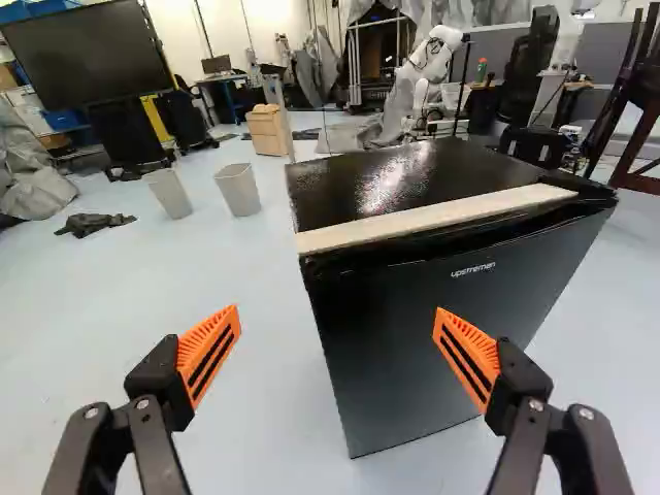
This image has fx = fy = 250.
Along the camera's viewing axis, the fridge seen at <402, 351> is 45 cm out.
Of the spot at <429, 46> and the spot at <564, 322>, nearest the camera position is the spot at <564, 322>.
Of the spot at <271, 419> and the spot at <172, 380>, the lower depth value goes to the spot at <172, 380>.
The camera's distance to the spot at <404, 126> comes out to 236 cm.
